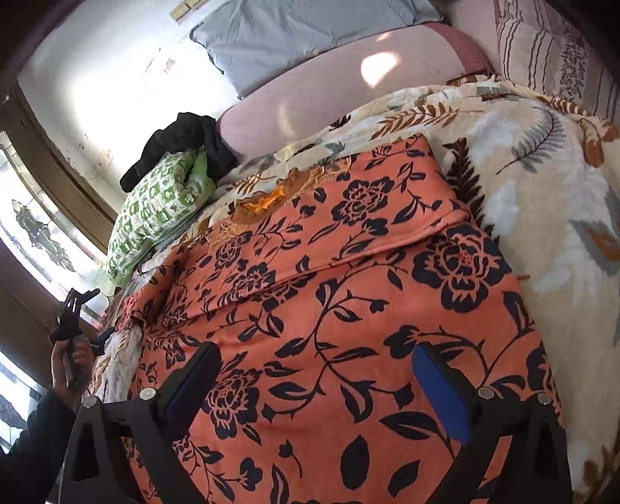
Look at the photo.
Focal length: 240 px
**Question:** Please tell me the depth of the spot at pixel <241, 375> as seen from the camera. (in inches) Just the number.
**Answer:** 7.1

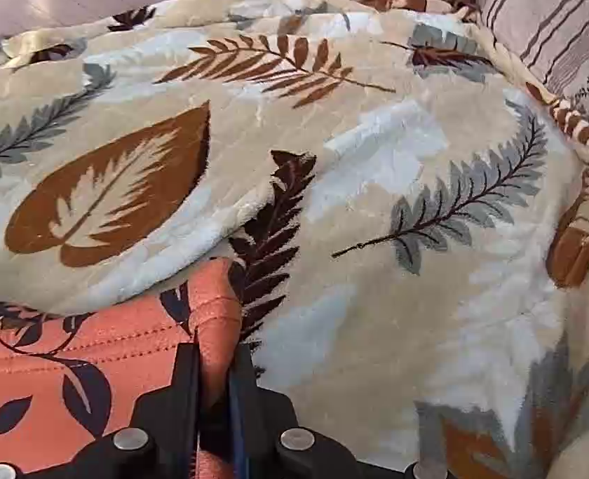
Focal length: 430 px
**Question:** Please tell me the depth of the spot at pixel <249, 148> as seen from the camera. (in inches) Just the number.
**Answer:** 12.0

